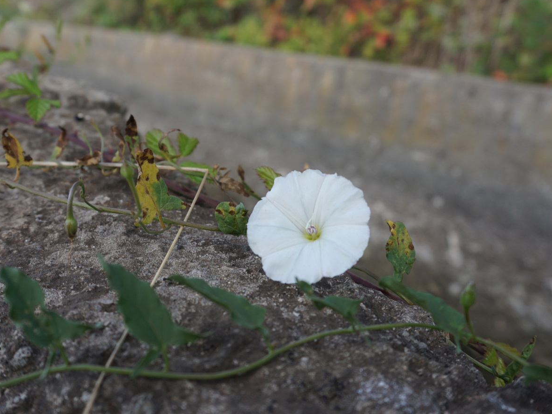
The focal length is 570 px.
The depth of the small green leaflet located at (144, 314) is 4.4 in.
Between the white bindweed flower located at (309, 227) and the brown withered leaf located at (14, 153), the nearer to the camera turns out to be the white bindweed flower.
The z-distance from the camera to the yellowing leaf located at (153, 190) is 6.0 in.
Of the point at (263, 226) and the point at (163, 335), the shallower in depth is the point at (163, 335).
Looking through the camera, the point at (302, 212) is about 5.9 in away.
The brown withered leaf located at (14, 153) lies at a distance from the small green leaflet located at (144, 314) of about 3.6 in.
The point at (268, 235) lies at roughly 5.6 in from the camera.
